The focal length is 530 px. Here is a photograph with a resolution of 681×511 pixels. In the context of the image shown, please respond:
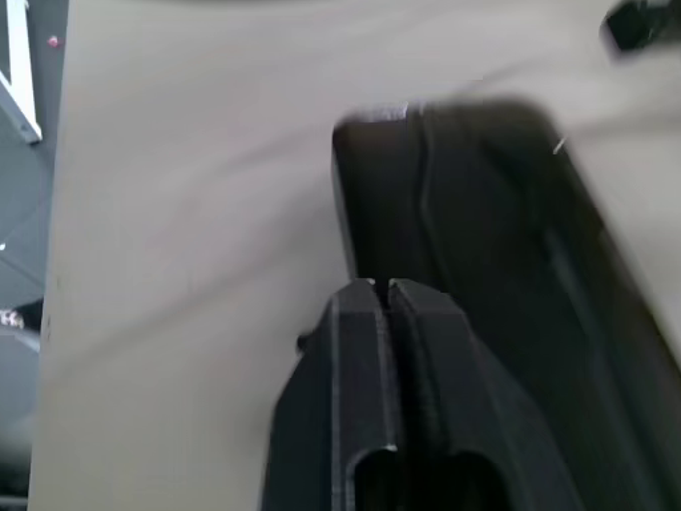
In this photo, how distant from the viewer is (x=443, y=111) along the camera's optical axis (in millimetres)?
171

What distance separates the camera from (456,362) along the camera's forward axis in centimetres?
6.6

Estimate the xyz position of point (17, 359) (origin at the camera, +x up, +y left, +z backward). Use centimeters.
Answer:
(-6.4, 19.6, -30.4)

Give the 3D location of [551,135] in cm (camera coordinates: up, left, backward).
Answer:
(3.7, -6.5, -16.6)

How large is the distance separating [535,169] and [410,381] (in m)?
0.110

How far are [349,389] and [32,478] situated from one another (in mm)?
136

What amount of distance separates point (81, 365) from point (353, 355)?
13.3cm

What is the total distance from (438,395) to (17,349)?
32.6cm

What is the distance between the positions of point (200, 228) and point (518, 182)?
0.363 feet

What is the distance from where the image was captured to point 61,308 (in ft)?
0.584

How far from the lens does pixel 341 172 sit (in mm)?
165

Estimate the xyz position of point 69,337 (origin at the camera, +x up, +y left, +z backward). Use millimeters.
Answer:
(-28, 92, -172)

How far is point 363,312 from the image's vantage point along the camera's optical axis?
7.6 centimetres

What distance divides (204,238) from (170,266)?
0.052ft

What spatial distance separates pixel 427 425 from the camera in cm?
6.0

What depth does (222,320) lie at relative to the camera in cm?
17.2

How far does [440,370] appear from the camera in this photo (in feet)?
0.210

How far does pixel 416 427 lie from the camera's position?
2.40 inches
